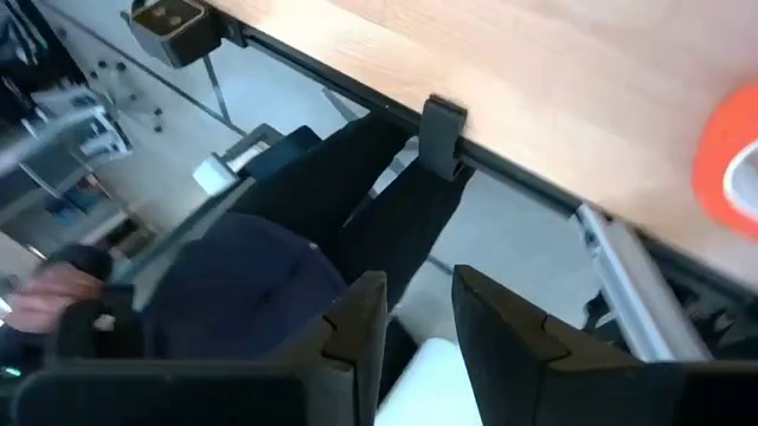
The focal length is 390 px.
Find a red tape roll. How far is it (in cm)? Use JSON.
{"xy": [730, 136], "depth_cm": 12.9}
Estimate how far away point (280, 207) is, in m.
0.62
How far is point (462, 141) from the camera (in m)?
0.23
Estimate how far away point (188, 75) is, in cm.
219.9
